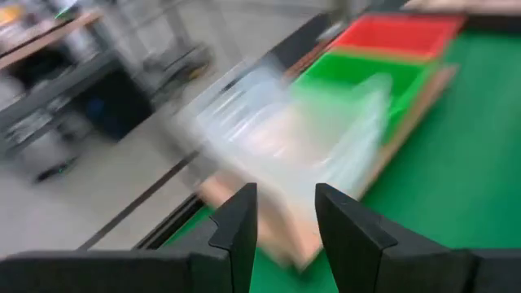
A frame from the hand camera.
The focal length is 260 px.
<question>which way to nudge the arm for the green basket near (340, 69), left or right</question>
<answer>right</answer>
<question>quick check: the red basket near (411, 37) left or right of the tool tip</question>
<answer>right</answer>
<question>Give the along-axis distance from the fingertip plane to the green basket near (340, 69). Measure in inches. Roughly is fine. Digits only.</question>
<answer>13</answer>
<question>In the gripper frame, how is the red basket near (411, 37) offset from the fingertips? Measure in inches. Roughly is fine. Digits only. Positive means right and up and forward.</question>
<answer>[9, 3, 14]</answer>
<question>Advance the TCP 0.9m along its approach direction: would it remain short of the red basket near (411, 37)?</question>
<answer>No</answer>
